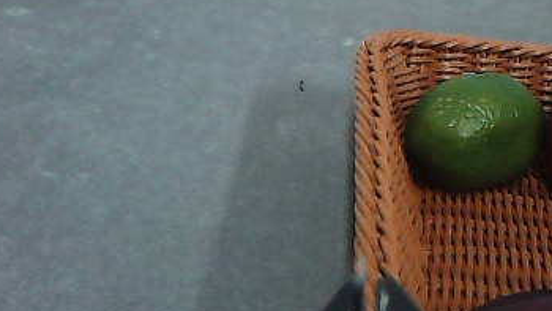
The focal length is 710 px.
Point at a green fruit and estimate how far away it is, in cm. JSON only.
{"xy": [473, 130], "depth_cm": 34.1}
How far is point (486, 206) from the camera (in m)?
0.364
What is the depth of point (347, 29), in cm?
57.8
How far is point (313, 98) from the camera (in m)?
0.467
